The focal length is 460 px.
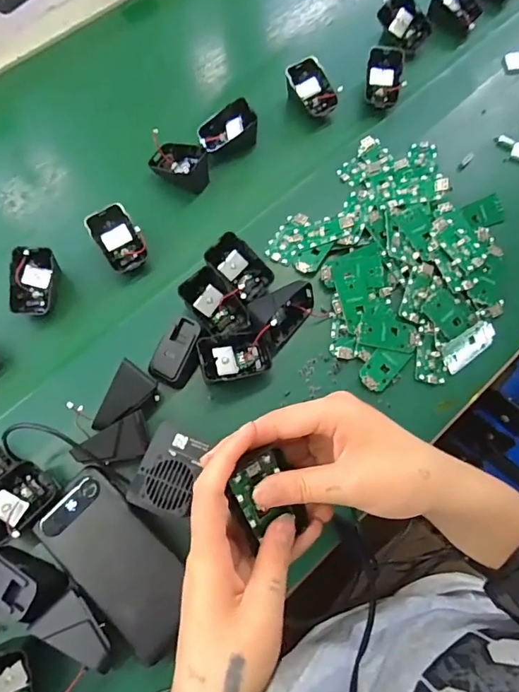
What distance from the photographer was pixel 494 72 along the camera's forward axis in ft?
2.01

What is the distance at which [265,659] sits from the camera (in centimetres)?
24.0

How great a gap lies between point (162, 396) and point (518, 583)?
0.32 m

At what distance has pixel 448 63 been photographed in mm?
614

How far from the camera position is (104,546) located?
1.256 ft

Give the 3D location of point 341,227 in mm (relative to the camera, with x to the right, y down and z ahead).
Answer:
(88, -128, 500)

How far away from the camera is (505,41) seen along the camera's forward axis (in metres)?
0.63

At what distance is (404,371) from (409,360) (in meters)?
0.01

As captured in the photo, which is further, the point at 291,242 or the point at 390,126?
the point at 390,126

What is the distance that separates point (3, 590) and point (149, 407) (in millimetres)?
186

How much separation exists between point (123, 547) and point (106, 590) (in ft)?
0.12

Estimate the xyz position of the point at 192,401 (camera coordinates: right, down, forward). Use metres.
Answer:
(-0.066, 0.055, 0.450)

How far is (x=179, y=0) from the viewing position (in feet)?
2.34

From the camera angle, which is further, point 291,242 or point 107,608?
point 291,242

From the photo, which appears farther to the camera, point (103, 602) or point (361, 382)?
point (361, 382)

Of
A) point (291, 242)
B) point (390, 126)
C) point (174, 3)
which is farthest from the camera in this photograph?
point (174, 3)

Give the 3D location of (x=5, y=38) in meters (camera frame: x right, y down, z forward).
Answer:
(-0.358, -0.432, 0.645)

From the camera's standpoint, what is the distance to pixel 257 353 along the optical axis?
1.502ft

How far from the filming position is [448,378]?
0.47m

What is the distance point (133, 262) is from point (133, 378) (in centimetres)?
14.7

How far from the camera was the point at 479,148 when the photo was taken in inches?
22.08

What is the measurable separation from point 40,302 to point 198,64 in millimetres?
532

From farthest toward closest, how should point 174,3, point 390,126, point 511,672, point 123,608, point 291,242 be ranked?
point 174,3, point 390,126, point 291,242, point 123,608, point 511,672
